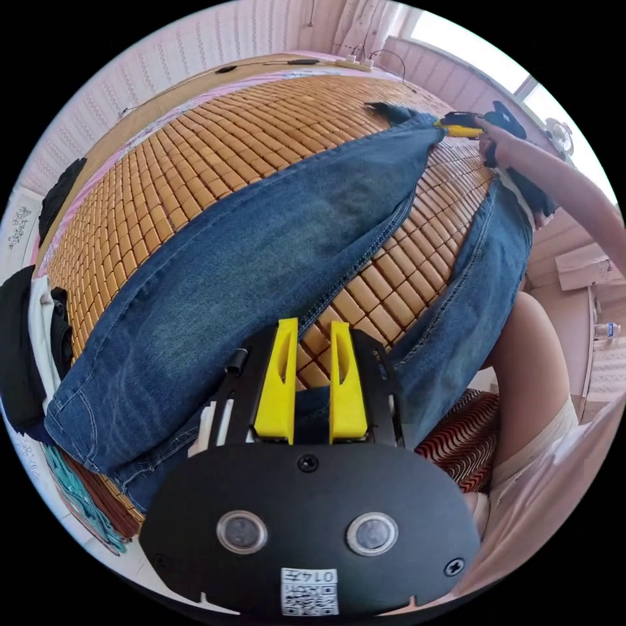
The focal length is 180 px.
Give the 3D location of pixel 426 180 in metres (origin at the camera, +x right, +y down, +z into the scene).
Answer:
(0.197, -0.242, 0.230)

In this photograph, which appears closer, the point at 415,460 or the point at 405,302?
the point at 415,460

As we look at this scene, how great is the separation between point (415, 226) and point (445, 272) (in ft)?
0.248

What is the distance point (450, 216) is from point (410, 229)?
108 mm

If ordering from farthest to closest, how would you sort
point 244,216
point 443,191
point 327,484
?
point 443,191
point 244,216
point 327,484

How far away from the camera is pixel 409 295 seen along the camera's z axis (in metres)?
0.201

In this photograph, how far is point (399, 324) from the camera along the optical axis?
195 millimetres

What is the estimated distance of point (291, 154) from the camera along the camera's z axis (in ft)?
0.708

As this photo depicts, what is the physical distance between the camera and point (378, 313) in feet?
0.640

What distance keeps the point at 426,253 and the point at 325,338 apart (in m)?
0.177

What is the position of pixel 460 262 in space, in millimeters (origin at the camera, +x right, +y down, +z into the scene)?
(212, -82, 207)

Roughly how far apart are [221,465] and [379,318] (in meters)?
0.188

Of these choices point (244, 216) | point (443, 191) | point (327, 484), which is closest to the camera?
point (327, 484)

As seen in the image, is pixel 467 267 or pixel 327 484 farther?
pixel 467 267

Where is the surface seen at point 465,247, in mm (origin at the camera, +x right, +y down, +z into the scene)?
(232, -109, 210)

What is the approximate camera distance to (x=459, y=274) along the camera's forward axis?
203mm

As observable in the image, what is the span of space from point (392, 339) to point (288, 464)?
0.578 ft

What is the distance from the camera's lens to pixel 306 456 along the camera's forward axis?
0.158ft

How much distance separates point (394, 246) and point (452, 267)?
9.8 centimetres

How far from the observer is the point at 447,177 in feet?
0.783

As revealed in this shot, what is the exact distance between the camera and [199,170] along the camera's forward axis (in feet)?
0.662

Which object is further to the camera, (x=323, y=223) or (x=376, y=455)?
(x=323, y=223)

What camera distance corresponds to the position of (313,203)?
0.599ft
